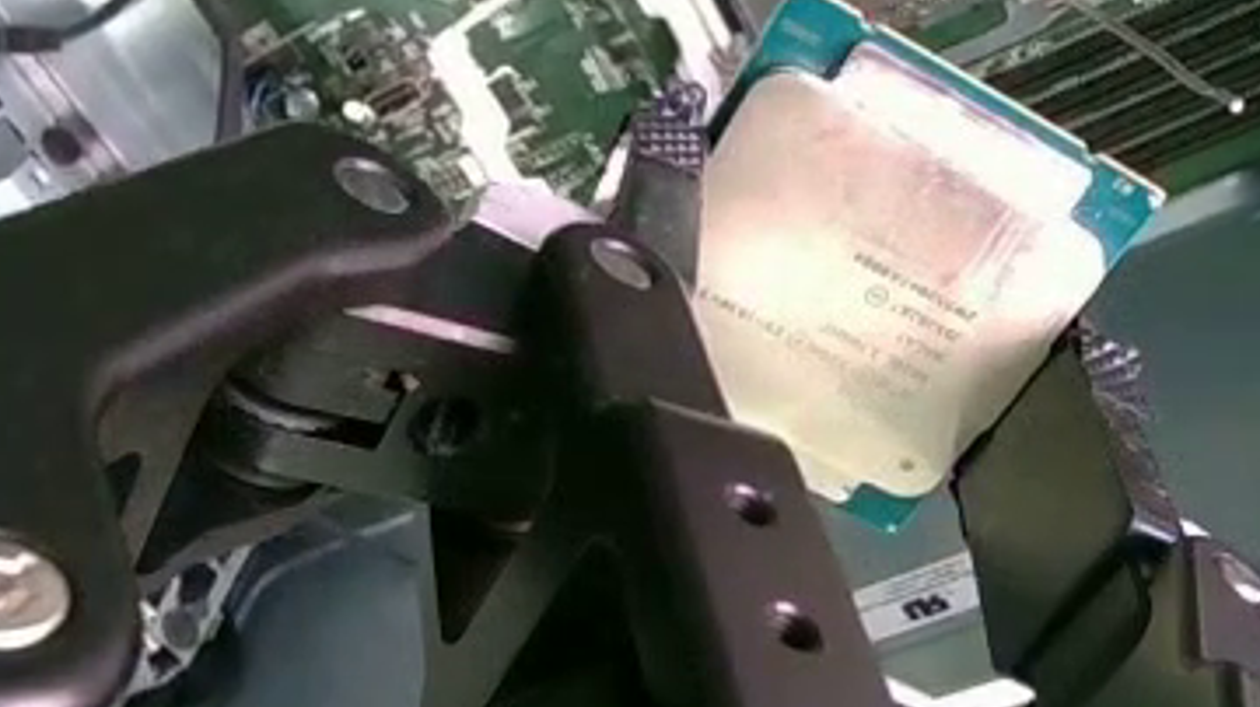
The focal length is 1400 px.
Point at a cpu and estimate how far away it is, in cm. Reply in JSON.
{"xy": [887, 274], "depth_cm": 14.2}
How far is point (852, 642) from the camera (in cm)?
8.0
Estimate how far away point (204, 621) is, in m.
0.344
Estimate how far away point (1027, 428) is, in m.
0.146
